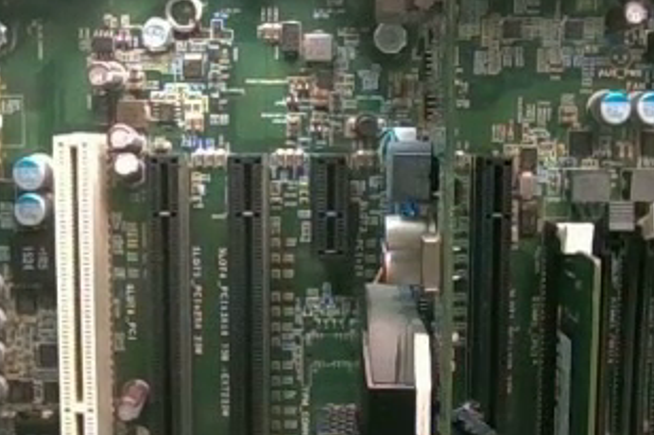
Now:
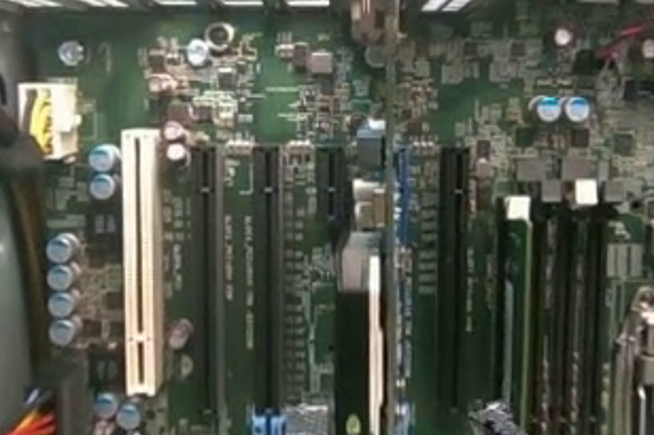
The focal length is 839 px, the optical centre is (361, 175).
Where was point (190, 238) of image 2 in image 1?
[146, 276]
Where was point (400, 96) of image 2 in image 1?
[419, 91]
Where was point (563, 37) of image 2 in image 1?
[636, 13]
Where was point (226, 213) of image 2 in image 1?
[193, 243]
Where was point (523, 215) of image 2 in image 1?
[584, 247]
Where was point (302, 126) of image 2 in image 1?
[293, 129]
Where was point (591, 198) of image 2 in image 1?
out of view
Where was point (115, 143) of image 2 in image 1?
[47, 152]
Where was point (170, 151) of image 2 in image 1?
[120, 163]
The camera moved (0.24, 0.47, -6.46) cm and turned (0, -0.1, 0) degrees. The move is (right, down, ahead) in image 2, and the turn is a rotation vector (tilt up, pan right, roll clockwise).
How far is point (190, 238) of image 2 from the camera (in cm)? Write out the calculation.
Match in image 1: (146, 276)
Lens distortion: small
Without the rotation = (146, 276) rotated by (0, 0.1, 0) degrees = (148, 276)
Disparity in x = 148 - 190 = -42 px
Pixels from centre = 148 - 361 = -213 px
Depth = (focal length × move right - pixels from centre × move ahead) / disparity = (839 × 0.24 - (-213) × (-6.46)) / (-42) = (201.36 - 1375.98) / (-42) = -1174.62 / (-42) = 28.0 cm
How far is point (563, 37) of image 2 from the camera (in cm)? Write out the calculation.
Match in image 1: (636, 13)
Lens distortion: small
Without the rotation = (636, 13) rotated by (0, 0.1, 0) degrees = (638, 13)
Disparity in x = 638 - 563 = 75 px
Pixels from centre = 638 - 361 = 277 px
Depth = (focal length × move right - pixels from centre × move ahead) / disparity = (839 × 0.24 - 277 × (-6.46)) / 75 = (201.36 - (-1789.42)) / 75 = 1990.78 / 75 = 26.5 cm
